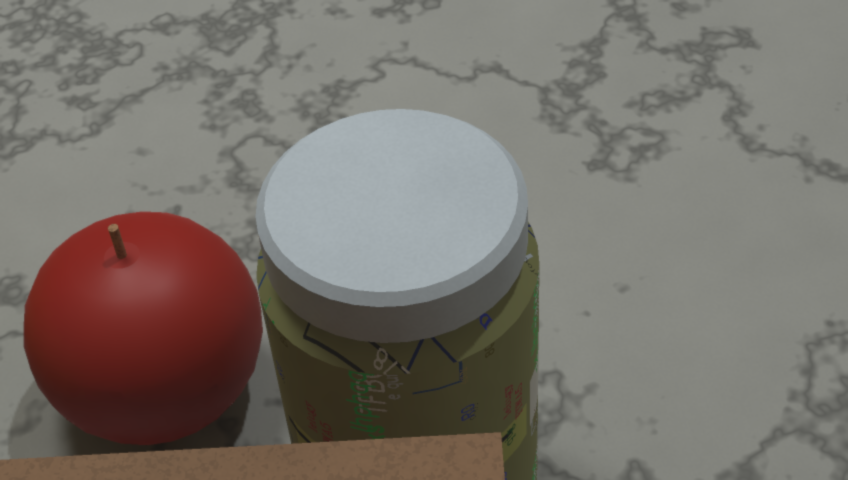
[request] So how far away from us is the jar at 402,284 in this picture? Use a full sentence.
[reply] The distance between the lens and the jar at 402,284 is 26.7 cm.
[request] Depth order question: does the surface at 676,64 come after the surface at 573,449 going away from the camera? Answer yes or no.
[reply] yes
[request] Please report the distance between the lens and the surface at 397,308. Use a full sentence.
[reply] In this image, the depth of the surface at 397,308 is roughly 26.7 cm.
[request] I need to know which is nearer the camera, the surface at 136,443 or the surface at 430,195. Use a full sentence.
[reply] Of the surface at 136,443 and the surface at 430,195, the lower depth value goes to the surface at 430,195.
